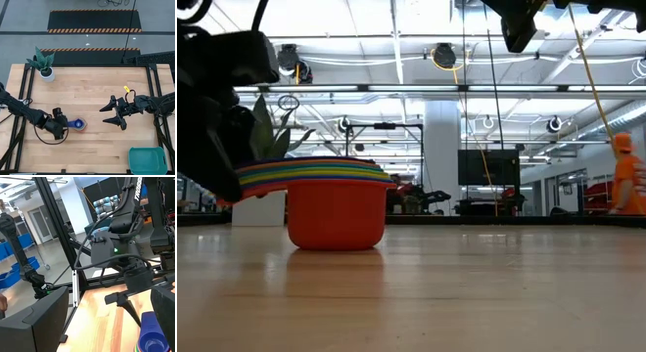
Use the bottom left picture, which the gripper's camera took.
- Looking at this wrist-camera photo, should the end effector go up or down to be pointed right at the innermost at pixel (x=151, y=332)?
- Down
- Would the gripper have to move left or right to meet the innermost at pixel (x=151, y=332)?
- Right
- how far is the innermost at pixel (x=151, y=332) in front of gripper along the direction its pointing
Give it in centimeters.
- 13.9 cm
